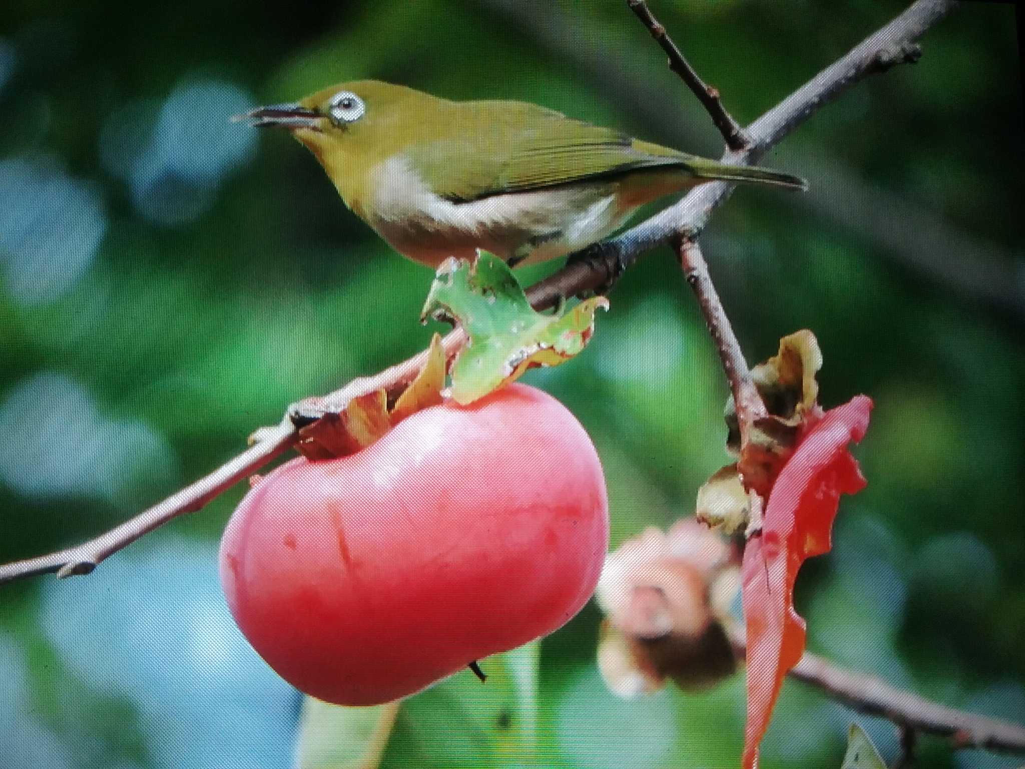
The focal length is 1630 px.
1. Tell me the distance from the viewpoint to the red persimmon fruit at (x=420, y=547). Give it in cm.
about 28.3 centimeters
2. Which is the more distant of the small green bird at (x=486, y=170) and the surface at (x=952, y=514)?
the surface at (x=952, y=514)
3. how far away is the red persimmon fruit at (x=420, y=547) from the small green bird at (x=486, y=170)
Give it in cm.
about 10.4 centimeters
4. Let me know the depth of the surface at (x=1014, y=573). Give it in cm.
about 40.9 centimeters
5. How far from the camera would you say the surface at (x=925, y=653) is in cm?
about 39.8 centimeters
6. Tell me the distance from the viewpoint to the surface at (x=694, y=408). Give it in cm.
about 38.8 centimeters
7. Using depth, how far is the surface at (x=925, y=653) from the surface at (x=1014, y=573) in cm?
about 3.3 centimeters
